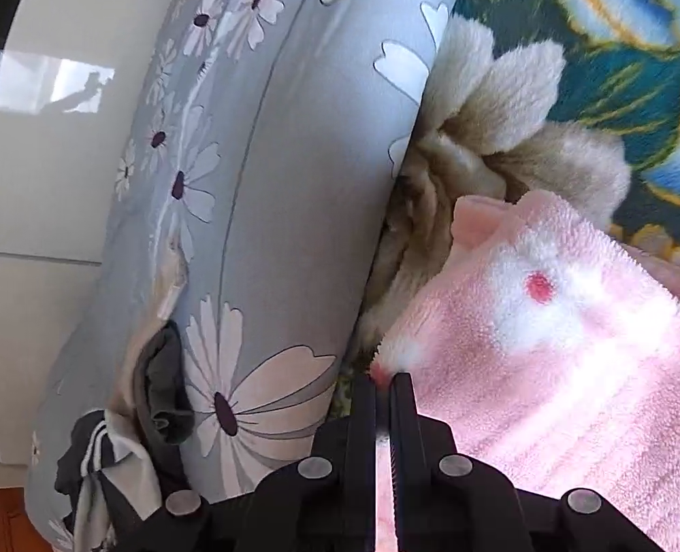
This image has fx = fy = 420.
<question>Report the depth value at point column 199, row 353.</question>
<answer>The depth of point column 199, row 353 is 371 mm.</answer>
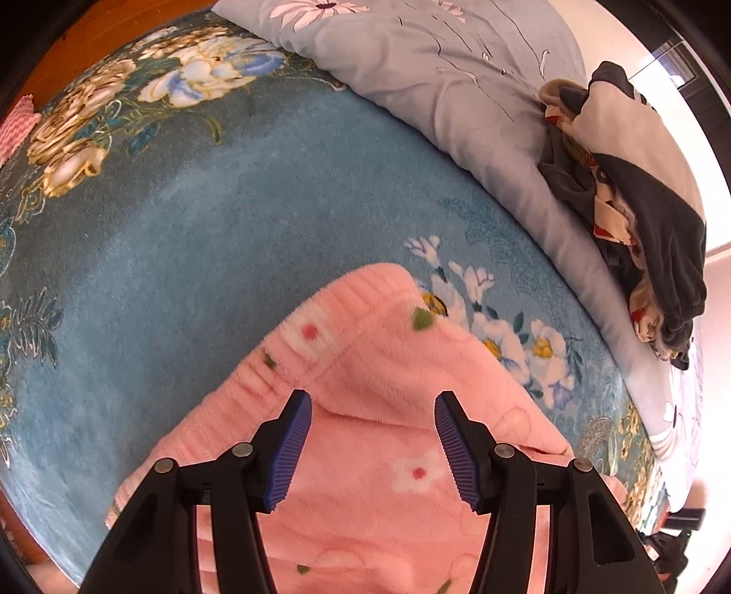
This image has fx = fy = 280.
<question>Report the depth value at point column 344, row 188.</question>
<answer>The depth of point column 344, row 188 is 215 mm.</answer>
